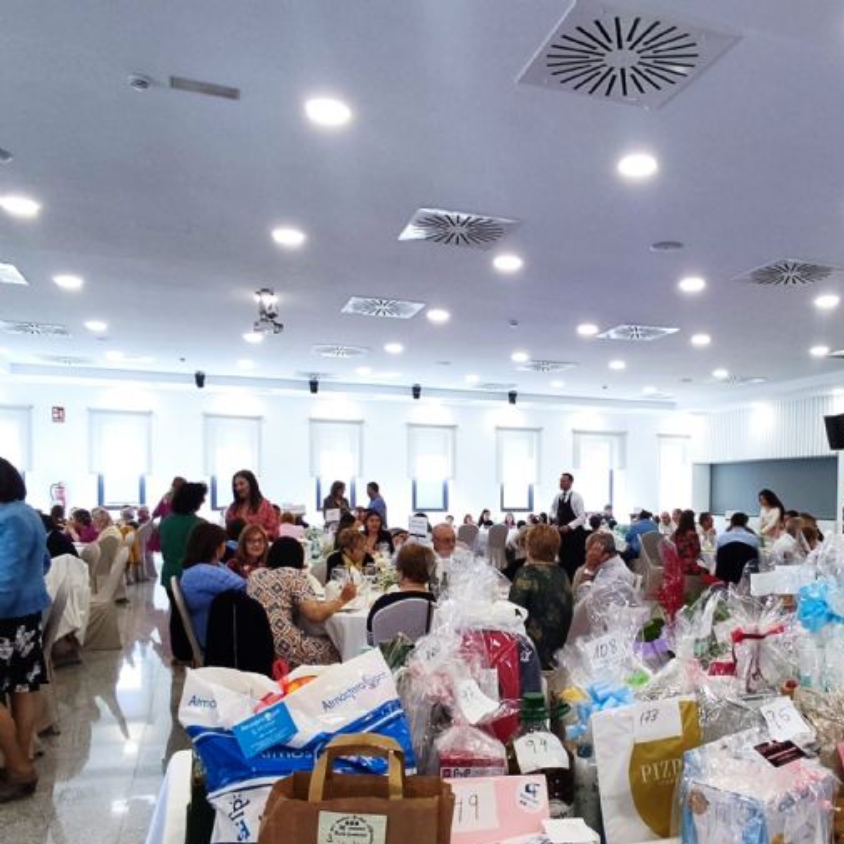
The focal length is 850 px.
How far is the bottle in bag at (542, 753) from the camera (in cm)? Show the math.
Edge pixels: (522, 697), (569, 815)
Real size ≈ 21.9 cm
Size in the image = √((569 - 522)² + (815 - 697)²) = 127 px
Depth = focal length × real size / size in the image = 850 × 21.9 / 127 = 146.6 cm
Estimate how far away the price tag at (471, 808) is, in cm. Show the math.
Edge pixels: (473, 777), (473, 832)
Real size ≈ 8.4 cm
Size in the image = 832 - 777 = 55 px
Depth = focal length × real size / size in the image = 850 × 8.4 / 55 = 129.8 cm
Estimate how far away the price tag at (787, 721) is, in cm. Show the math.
Edge pixels: (768, 699), (802, 746)
Real size ≈ 9.8 cm
Size in the image = √((802 - 768)² + (746 - 699)²) = 58 px
Depth = focal length × real size / size in the image = 850 × 9.8 / 58 = 143.6 cm
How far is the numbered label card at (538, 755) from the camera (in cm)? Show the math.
Edge pixels: (513, 752), (567, 752)
Real size ≈ 9.2 cm
Size in the image = 567 - 513 = 54 px
Depth = focal length × real size / size in the image = 850 × 9.2 / 54 = 144.8 cm
